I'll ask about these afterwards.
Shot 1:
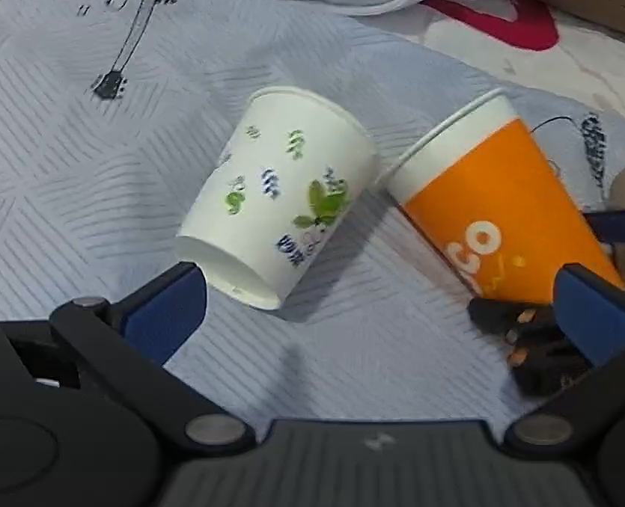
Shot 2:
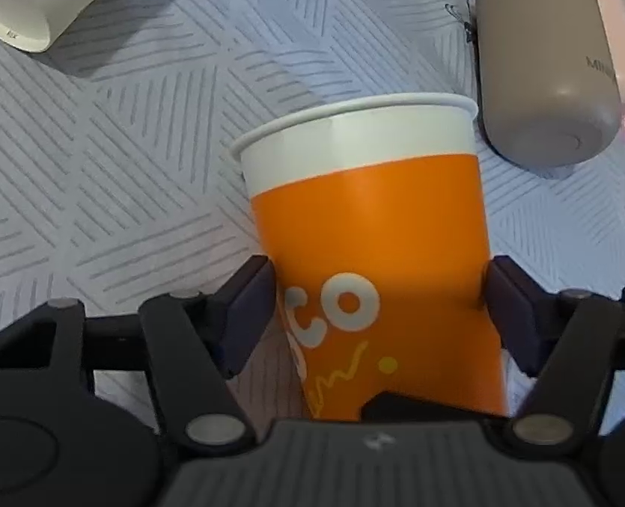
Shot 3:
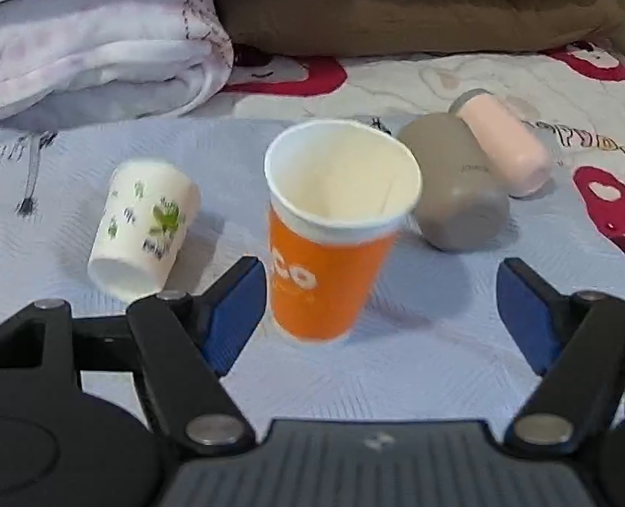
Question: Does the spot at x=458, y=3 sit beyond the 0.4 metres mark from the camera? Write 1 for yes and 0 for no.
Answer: 1

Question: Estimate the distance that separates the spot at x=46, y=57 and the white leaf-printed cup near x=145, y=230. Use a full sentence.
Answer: The segment joining the spot at x=46, y=57 and the white leaf-printed cup near x=145, y=230 has a length of 0.21 metres.

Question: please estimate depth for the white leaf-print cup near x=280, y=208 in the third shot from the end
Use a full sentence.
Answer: In camera coordinates, the white leaf-print cup near x=280, y=208 in the third shot from the end has a depth of 0.22 metres.

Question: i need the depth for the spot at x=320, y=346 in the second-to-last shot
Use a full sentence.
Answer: From where the picture was taken, the spot at x=320, y=346 in the second-to-last shot is about 0.15 metres away.

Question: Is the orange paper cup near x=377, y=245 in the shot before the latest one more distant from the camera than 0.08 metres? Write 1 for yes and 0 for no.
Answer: 1

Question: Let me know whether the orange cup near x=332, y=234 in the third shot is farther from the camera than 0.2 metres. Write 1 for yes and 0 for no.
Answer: 1

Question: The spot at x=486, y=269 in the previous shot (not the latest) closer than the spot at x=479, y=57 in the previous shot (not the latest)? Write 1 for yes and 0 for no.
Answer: 1

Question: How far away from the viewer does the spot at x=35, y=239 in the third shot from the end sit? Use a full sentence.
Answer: The camera is separated from the spot at x=35, y=239 in the third shot from the end by 0.23 metres.

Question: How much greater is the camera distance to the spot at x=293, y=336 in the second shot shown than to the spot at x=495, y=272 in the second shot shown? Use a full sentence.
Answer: From the camera, the spot at x=293, y=336 in the second shot shown is more distant than the spot at x=495, y=272 in the second shot shown by 0.02 metres.

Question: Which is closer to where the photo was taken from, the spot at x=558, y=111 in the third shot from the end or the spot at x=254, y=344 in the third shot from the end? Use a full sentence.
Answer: Between the spot at x=558, y=111 in the third shot from the end and the spot at x=254, y=344 in the third shot from the end, the lens is nearest to the spot at x=254, y=344 in the third shot from the end.

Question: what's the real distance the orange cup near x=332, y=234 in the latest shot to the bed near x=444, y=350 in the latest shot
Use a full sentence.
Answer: A straight line from the orange cup near x=332, y=234 in the latest shot to the bed near x=444, y=350 in the latest shot would be 0.16 metres long.

